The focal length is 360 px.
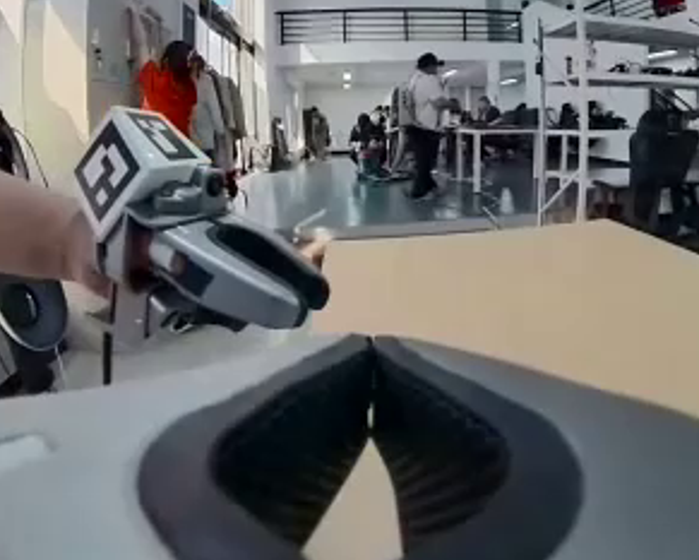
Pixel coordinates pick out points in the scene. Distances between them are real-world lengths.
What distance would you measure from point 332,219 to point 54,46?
240.8cm

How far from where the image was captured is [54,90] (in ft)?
4.256

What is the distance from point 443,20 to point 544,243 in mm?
4816

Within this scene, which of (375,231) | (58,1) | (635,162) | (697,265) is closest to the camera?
(697,265)

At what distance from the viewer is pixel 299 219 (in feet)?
10.580

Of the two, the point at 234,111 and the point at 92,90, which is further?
the point at 234,111

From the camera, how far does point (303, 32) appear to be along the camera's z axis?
4328 mm

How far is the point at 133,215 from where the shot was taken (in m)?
0.210

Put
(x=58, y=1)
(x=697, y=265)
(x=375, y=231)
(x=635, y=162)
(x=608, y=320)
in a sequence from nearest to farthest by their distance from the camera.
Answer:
(x=608, y=320), (x=697, y=265), (x=58, y=1), (x=635, y=162), (x=375, y=231)

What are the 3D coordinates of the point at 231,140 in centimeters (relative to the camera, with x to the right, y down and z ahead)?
(-116.8, -129.2, 325.9)

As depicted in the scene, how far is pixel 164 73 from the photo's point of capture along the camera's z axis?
1639mm

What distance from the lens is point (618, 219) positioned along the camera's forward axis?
198.4cm

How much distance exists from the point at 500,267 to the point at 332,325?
0.461 m

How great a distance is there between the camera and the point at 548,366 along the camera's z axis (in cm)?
54.2

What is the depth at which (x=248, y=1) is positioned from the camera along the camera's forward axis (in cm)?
410.6

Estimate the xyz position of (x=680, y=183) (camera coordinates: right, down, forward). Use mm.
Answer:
(1996, -424, 1661)

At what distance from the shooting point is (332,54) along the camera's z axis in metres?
4.450

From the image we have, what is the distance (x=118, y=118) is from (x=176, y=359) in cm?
189.3

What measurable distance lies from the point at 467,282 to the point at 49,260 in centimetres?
79.2

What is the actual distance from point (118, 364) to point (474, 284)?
71.07 inches

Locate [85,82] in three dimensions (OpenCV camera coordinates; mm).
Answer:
(-1231, -792, 1283)

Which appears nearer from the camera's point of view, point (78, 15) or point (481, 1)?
point (78, 15)

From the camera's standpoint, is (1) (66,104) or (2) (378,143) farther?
(2) (378,143)
